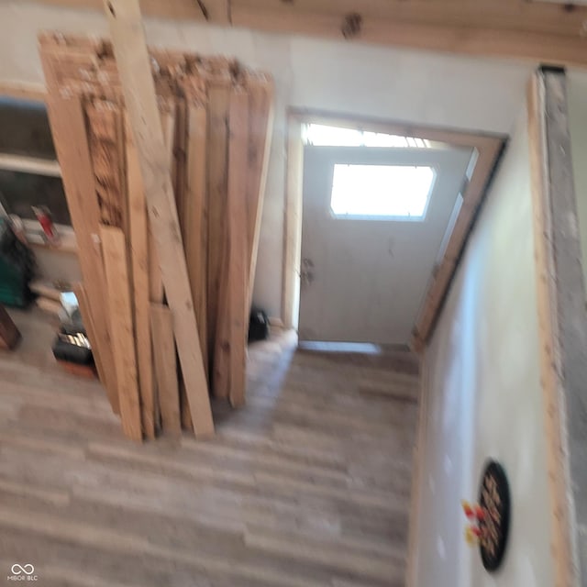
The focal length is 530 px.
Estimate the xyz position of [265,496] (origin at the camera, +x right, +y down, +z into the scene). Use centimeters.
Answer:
(-13, 94, 247)

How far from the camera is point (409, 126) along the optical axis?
2.07m

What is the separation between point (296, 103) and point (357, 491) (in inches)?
69.0

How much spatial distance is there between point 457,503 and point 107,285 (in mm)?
1524

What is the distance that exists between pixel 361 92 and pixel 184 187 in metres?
0.75

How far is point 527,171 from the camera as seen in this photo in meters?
1.71

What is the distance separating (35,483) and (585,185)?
8.63 feet

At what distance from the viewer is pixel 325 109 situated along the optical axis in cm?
208

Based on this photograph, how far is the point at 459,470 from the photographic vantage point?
179 cm

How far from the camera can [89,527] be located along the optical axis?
2.35 meters

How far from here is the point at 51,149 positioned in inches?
106

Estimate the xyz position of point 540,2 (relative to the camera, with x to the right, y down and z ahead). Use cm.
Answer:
(75, -89, 162)

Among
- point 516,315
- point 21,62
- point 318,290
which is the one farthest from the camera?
point 318,290

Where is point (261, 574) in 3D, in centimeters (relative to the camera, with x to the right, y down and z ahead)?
(-13, 119, 226)

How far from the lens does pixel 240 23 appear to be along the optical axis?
5.98 feet

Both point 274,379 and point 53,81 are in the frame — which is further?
point 274,379

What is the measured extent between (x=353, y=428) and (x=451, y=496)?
3.11 feet

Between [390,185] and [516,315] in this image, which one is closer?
[516,315]

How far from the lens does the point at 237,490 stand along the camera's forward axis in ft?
8.15

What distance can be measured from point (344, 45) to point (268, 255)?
115 cm

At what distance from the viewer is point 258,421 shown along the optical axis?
2736 millimetres

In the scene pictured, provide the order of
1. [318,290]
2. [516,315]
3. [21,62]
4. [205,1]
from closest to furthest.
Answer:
1. [516,315]
2. [205,1]
3. [21,62]
4. [318,290]

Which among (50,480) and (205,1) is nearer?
(205,1)
